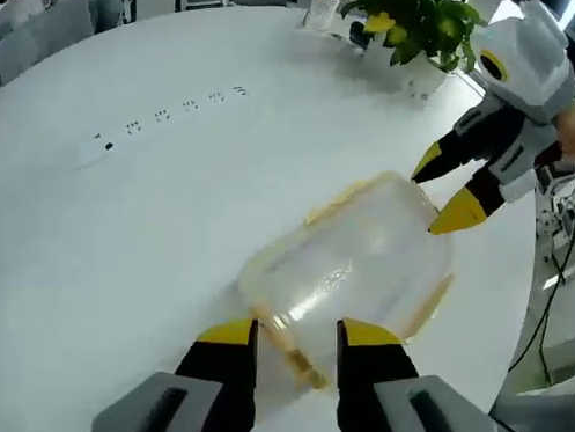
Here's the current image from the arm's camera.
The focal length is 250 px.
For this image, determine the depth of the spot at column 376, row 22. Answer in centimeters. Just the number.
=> 31.4
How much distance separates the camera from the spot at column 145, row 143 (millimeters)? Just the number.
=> 253
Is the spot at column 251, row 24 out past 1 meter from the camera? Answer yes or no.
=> no
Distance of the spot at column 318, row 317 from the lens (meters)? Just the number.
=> 0.194
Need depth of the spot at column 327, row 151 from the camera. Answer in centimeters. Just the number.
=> 30.8
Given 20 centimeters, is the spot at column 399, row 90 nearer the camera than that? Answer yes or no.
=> no
